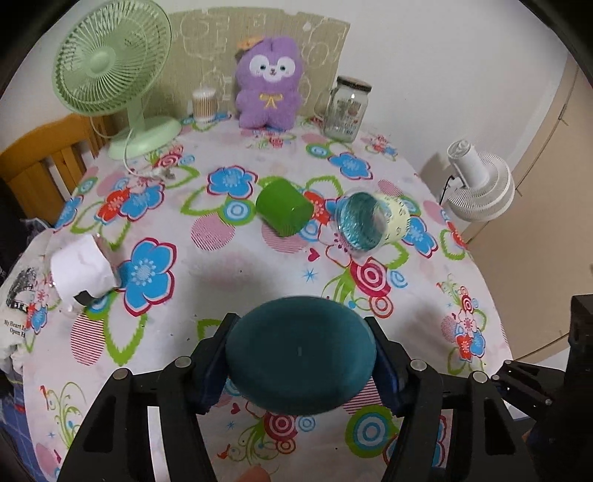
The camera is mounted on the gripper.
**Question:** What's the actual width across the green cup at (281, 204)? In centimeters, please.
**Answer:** 6.4 centimeters

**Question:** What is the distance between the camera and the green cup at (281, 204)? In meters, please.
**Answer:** 0.235 meters

